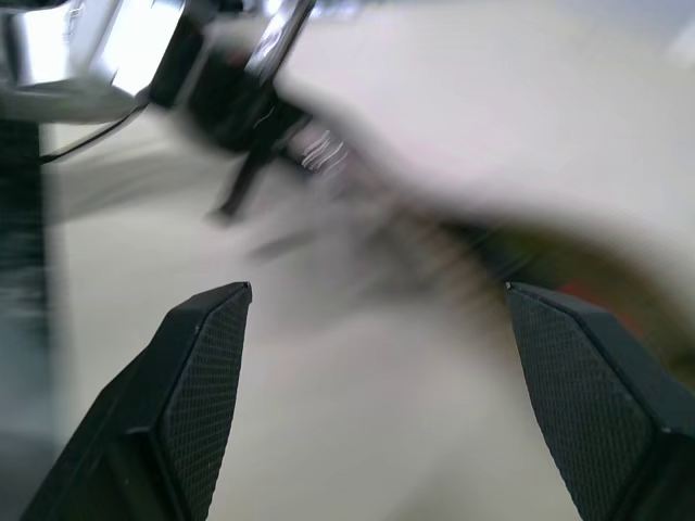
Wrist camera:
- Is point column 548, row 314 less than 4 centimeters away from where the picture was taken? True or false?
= False
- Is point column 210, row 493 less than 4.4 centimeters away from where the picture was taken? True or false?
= False
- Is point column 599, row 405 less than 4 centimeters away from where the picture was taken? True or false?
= False
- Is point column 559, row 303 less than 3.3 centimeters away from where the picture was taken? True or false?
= False
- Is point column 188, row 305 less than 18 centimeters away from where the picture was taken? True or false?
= True
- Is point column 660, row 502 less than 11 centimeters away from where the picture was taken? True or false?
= True
